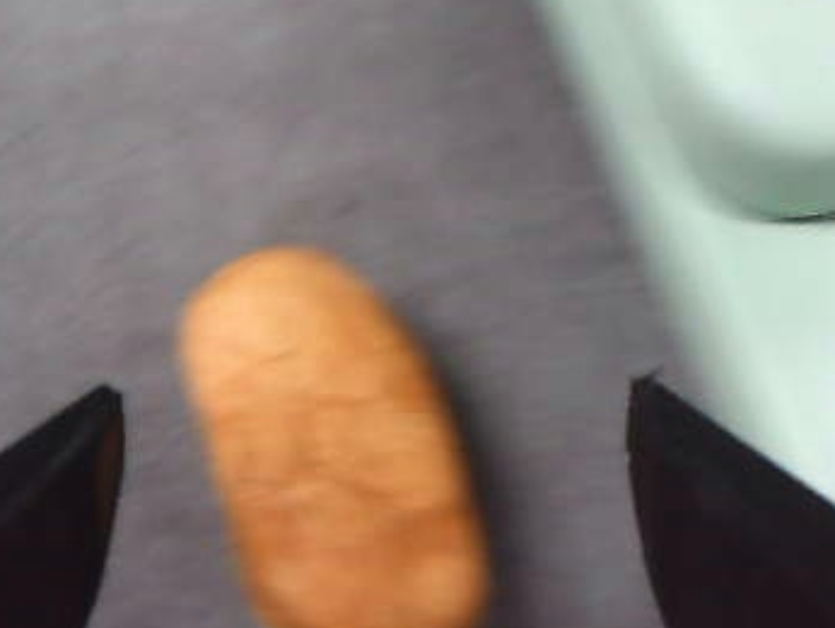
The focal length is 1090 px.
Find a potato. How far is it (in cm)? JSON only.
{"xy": [331, 433], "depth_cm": 22.2}
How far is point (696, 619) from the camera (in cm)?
10.3
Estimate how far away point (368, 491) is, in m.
0.22
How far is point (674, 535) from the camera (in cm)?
10.6
